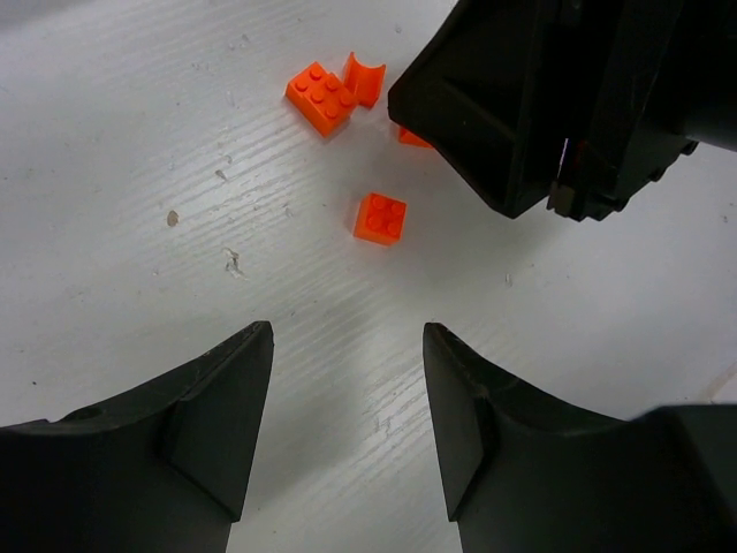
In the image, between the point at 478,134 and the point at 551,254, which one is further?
the point at 551,254

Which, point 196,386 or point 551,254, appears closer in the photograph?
point 196,386

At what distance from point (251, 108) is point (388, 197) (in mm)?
65

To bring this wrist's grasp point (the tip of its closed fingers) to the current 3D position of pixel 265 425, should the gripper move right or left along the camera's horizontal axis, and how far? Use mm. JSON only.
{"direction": "left", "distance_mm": 34}

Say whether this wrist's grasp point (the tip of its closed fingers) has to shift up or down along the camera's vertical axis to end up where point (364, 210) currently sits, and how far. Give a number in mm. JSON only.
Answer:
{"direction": "up", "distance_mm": 45}

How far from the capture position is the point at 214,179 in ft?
0.564

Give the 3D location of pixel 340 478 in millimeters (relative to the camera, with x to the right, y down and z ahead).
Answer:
(-12, 76, 175)

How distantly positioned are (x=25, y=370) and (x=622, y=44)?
19.1 cm

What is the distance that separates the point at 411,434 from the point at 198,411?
0.390 feet

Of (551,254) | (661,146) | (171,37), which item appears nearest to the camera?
(661,146)

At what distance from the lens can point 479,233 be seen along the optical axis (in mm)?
205

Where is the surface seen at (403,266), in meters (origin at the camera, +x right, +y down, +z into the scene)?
(0.014, -0.007, 0.192)

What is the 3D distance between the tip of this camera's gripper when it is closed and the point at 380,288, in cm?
4.2

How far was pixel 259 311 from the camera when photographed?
172 millimetres

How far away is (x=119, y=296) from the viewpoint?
6.22 inches

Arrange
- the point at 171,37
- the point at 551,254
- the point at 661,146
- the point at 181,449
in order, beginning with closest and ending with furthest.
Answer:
1. the point at 181,449
2. the point at 661,146
3. the point at 171,37
4. the point at 551,254

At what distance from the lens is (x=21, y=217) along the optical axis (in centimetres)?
15.1

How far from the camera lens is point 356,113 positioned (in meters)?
0.192

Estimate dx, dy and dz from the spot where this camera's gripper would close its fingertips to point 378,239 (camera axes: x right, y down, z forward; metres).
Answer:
(0.009, -0.034, 0.034)

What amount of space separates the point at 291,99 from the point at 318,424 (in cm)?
13.0

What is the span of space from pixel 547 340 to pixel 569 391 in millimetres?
26

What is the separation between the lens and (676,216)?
243 millimetres

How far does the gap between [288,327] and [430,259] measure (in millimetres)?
67

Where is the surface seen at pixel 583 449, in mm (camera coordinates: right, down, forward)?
(21, 17, 45)

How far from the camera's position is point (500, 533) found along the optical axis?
74mm

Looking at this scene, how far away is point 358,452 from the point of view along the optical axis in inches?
7.01

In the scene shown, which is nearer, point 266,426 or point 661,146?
point 661,146
